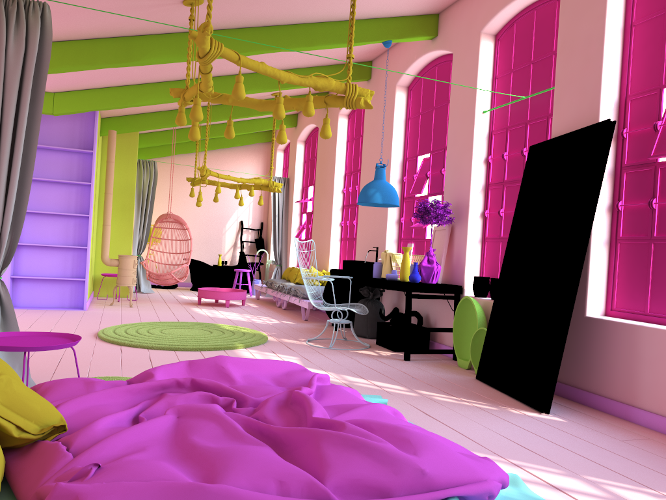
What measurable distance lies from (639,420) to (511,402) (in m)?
0.89

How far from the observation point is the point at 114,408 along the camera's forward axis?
94.2 inches

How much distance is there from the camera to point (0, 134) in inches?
160

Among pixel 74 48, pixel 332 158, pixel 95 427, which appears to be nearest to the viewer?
pixel 95 427

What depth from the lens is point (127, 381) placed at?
2.80 meters

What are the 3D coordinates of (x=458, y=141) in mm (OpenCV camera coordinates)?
(1429, -1312, 6583)

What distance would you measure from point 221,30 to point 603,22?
379 centimetres

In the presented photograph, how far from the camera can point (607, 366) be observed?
4.41 m

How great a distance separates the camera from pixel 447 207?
249 inches

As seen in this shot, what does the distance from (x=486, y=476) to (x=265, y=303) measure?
9.32 metres

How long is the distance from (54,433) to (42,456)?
0.17 meters

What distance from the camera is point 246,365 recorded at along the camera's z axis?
3.09 metres

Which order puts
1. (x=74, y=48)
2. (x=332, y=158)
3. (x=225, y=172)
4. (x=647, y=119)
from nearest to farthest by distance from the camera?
(x=647, y=119)
(x=74, y=48)
(x=332, y=158)
(x=225, y=172)

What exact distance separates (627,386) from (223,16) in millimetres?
4996

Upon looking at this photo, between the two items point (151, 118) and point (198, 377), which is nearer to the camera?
point (198, 377)

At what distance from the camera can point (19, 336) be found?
365cm

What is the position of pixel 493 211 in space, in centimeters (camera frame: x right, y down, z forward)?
(174, -49, 624)

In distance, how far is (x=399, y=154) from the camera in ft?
27.1

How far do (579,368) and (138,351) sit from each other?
402 centimetres

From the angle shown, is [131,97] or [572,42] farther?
[131,97]

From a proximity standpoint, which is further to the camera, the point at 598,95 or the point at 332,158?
the point at 332,158

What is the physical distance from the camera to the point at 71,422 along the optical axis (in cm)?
224

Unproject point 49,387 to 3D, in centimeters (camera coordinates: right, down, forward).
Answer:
(-130, 60, 265)
